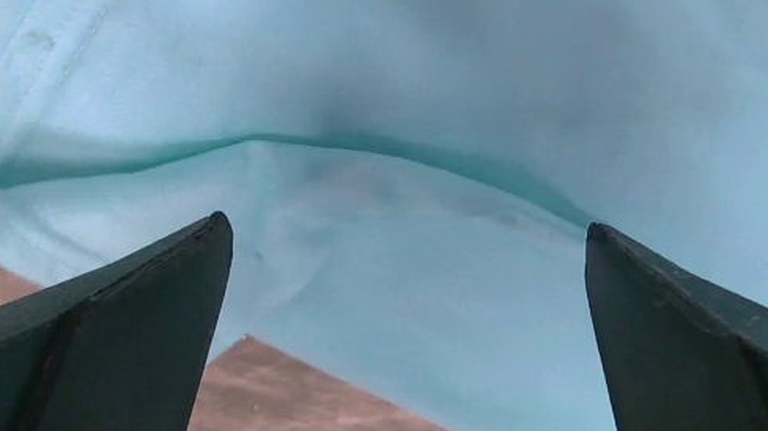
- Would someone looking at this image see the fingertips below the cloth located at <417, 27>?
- Yes.
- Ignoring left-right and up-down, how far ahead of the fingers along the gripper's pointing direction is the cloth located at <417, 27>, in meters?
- 0.063 meters.
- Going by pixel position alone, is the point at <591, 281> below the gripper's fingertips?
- Yes.
